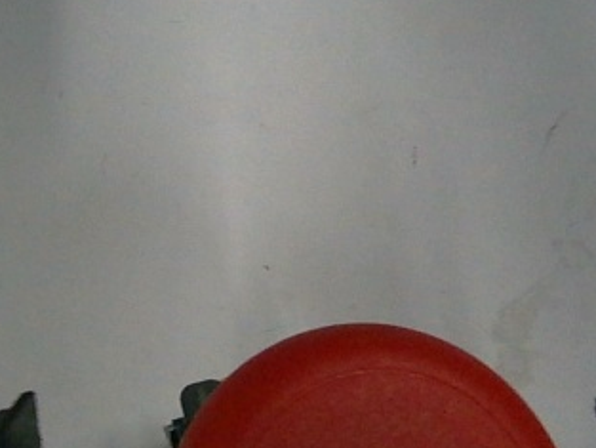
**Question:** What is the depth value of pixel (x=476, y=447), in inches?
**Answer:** 3.0 inches

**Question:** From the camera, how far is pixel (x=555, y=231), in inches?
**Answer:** 6.2 inches

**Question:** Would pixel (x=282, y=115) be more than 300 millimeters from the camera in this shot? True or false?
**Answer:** false

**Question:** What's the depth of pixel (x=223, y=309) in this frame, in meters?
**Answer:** 0.140 meters

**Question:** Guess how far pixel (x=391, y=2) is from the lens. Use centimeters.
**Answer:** 16.7 centimeters

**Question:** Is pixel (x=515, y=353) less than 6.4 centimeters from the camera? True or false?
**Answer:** false

